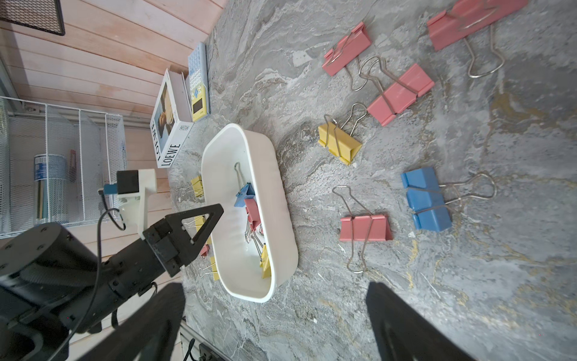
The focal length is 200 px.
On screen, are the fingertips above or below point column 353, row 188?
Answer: below
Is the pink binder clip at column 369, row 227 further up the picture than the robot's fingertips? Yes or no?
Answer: yes
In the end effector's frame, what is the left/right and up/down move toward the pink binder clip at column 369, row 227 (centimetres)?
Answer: 9.8 cm to the right and 5.2 cm down
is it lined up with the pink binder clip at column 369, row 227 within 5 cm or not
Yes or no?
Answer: no
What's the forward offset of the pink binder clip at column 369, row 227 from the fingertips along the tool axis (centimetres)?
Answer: 10.9 cm
